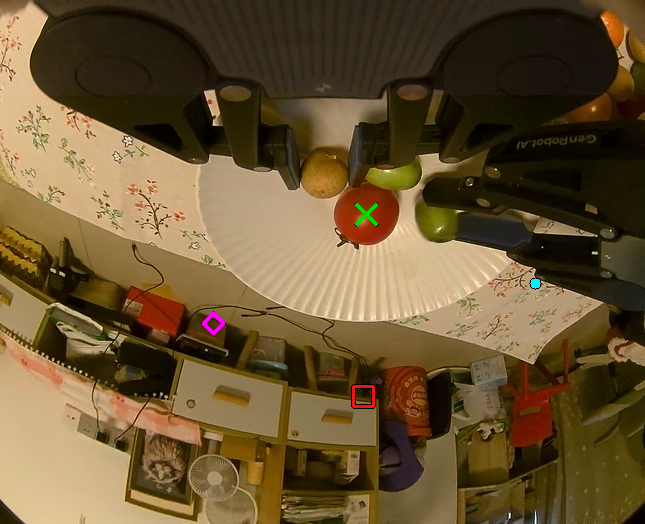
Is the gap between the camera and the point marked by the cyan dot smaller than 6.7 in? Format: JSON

{"answer": false}

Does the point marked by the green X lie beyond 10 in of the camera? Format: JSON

{"answer": false}

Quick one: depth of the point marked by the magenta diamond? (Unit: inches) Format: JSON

{"answer_in": 40.7}

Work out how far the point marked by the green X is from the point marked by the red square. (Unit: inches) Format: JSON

{"answer_in": 47.4}

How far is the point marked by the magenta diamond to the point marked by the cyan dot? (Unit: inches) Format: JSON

{"answer_in": 40.4}

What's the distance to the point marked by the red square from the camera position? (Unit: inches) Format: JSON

{"answer_in": 46.4}

